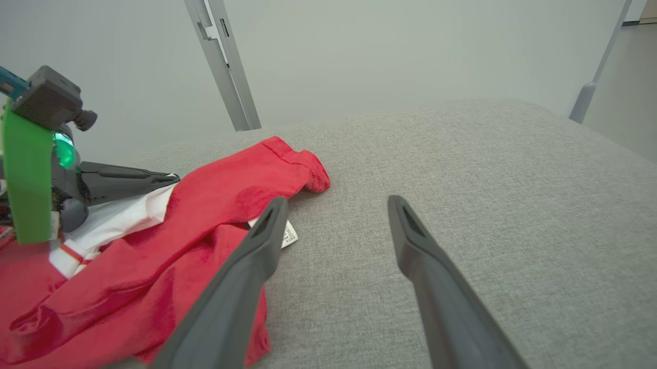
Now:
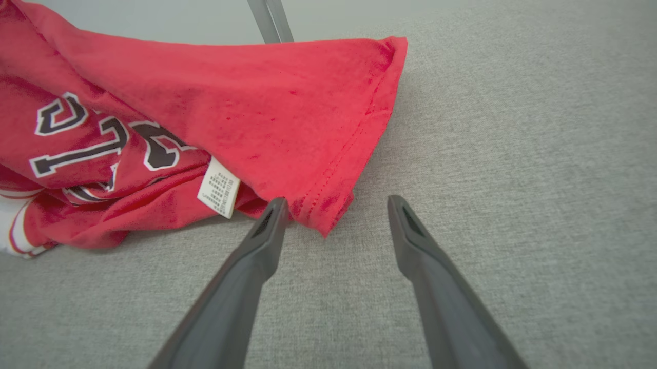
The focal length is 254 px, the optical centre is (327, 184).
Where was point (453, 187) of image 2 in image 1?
[400, 321]
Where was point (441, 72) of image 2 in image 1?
[388, 185]
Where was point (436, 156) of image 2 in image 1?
[384, 283]
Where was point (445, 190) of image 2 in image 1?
[393, 325]
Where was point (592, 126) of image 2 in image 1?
[516, 252]
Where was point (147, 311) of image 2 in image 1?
out of view
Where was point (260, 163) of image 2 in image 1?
hidden
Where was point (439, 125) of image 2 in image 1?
[386, 246]
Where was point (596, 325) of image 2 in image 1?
out of view
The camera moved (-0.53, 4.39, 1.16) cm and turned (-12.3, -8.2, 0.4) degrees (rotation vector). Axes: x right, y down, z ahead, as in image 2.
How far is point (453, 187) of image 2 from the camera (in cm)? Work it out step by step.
Same point in image 1: (400, 321)
Lens distortion: small
Corrected for the turn = (400, 321) rotated by (12.3, 8.2, -0.4) degrees = (434, 261)
Shift in y = 261 − 187 = 74 px
Pixels from centre = 261 − 184 = 77 px
Depth = (focal length × move down − pixels from centre × move ahead) / shift = (254 × 4.39 − 77 × 1.16) / 74 = (1115.06 − 89.32) / 74 = 1025.74 / 74 = 13.9 cm
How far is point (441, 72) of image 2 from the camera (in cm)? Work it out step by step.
Same point in image 1: (388, 185)
Lens distortion: small
Corrected for the turn = (388, 185) rotated by (12.3, 8.2, -0.4) degrees = (430, 128)
Shift in y = 128 − 72 = 56 px
Pixels from centre = 128 − 184 = -56 px
Depth = (focal length × move down − pixels from centre × move ahead) / shift = (254 × 4.39 − (-56) × 1.16) / 56 = (1115.06 − (-64.96)) / 56 = 1180.02 / 56 = 21.1 cm
